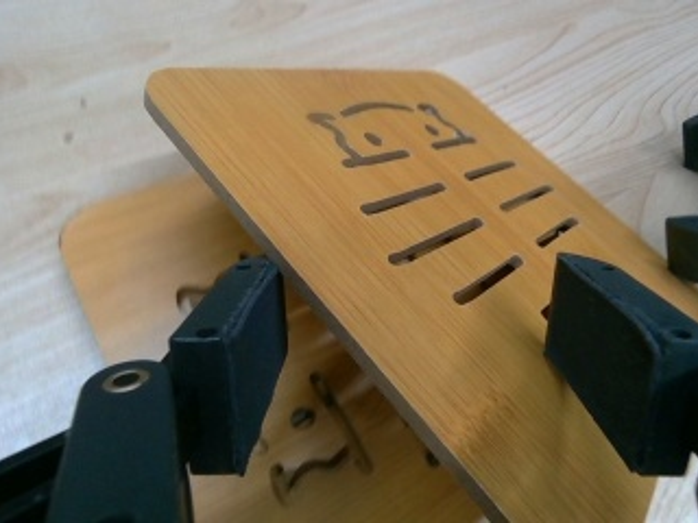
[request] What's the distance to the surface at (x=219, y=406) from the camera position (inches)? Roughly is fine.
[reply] 3 inches
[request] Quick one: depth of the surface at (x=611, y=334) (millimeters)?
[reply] 74 millimeters
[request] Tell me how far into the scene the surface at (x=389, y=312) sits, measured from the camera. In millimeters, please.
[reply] 90 millimeters
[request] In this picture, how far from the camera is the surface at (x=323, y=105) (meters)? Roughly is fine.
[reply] 0.14 meters
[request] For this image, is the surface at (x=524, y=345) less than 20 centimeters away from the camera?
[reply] yes
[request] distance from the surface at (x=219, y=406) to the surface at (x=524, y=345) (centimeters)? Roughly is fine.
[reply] 6 centimeters
